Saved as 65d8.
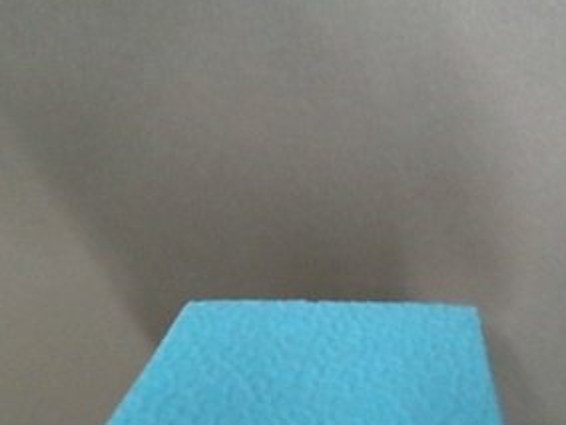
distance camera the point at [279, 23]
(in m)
0.188 meters
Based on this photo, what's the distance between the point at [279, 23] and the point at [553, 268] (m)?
0.089 meters
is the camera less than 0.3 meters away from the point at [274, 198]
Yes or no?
yes
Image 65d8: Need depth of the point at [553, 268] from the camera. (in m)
0.182 meters
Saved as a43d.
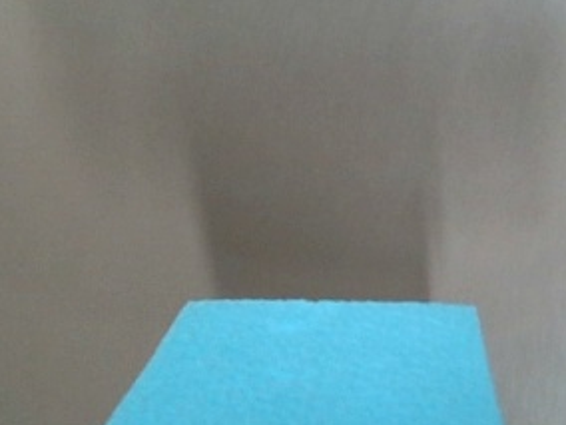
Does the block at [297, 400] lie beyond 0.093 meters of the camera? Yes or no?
yes
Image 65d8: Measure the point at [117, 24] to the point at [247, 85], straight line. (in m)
0.037 meters
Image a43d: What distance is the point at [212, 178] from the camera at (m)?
0.228 meters
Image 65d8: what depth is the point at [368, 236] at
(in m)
0.193 meters
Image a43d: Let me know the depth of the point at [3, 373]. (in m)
0.256 meters
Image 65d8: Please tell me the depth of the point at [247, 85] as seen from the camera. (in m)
0.194 meters
